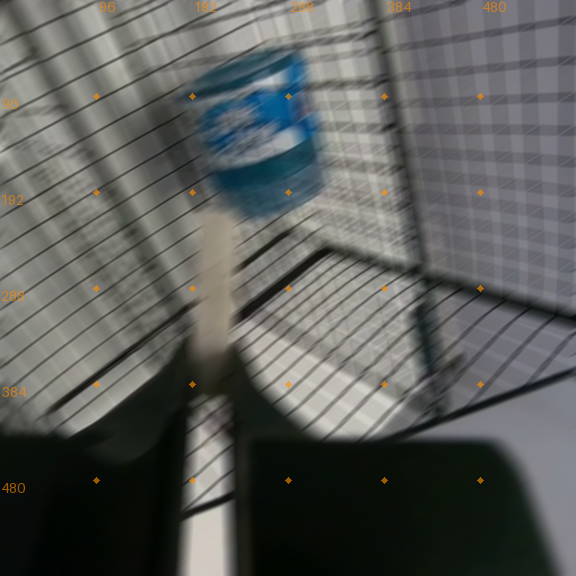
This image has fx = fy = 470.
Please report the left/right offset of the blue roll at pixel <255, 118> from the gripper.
1.6 centimeters to the right
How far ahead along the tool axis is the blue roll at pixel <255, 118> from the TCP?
Roughly 12.3 centimeters
